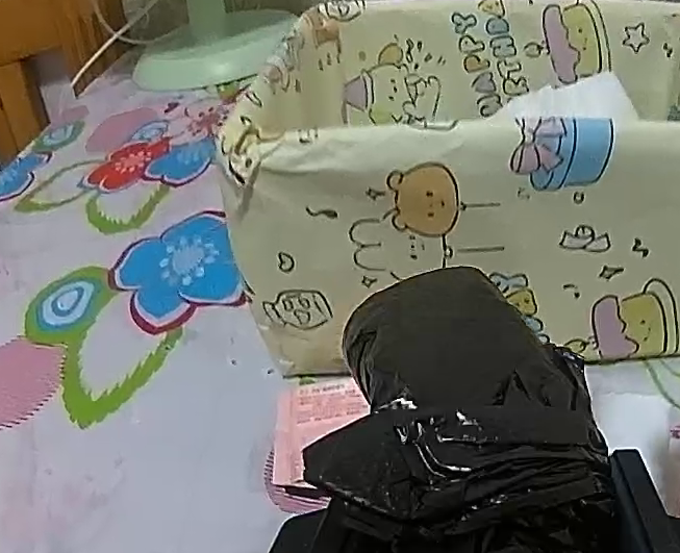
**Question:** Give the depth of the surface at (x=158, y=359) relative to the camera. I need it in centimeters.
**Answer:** 26.3cm

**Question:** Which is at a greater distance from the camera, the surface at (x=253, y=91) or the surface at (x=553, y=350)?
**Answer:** The surface at (x=253, y=91)

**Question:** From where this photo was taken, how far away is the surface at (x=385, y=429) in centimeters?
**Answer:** 9.5cm

